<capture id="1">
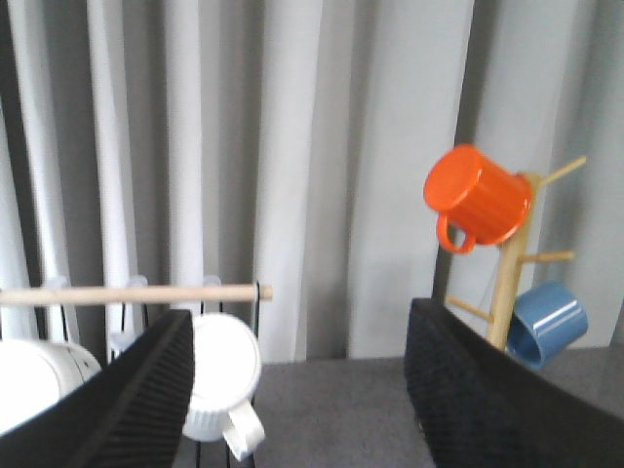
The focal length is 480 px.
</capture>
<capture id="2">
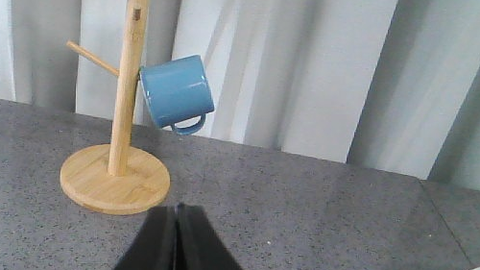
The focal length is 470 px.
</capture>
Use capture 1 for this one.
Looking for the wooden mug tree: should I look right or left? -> right
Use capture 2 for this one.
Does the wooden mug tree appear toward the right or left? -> left
